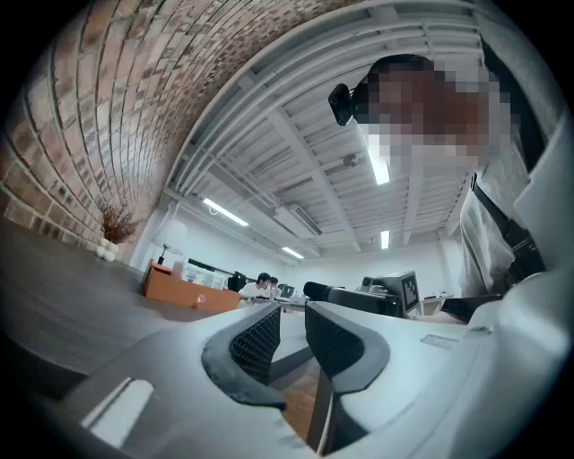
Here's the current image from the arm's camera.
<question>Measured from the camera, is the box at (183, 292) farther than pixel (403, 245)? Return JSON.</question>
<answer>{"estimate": false}</answer>
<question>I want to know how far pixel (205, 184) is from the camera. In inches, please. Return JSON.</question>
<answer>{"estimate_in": 117.9}</answer>
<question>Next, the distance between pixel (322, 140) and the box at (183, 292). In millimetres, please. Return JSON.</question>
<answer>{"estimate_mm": 2346}</answer>
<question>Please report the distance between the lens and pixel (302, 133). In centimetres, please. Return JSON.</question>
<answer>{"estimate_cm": 179.6}</answer>
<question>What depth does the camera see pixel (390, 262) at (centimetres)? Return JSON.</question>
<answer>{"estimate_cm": 375.7}</answer>
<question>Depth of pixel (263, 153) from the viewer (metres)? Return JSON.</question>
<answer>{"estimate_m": 2.200}</answer>
